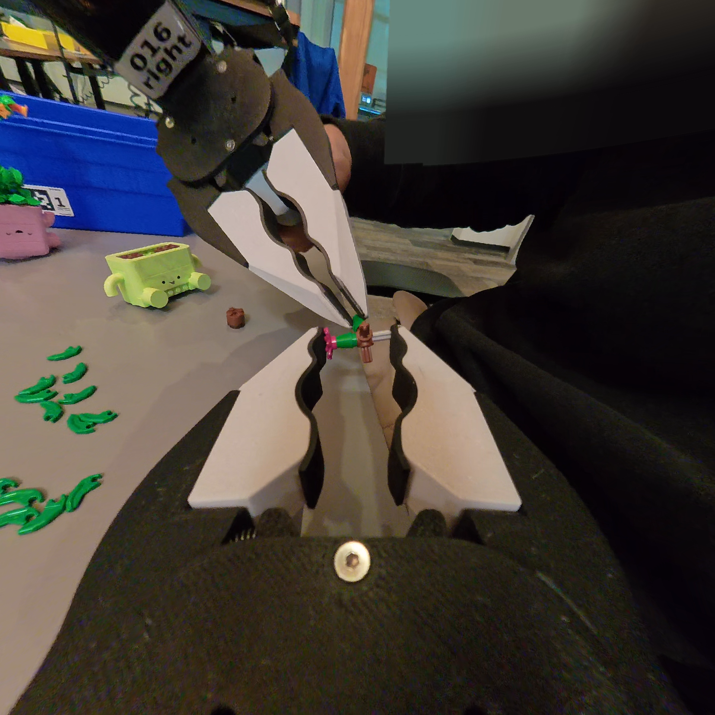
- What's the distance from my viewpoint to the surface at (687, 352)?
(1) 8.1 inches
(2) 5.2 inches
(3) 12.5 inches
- 2
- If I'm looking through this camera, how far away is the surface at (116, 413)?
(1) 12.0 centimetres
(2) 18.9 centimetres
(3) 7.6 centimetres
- 2
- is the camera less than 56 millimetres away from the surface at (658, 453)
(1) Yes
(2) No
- 2
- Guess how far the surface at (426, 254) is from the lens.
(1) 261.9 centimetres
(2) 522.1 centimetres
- 1
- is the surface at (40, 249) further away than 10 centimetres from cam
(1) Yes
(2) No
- 1
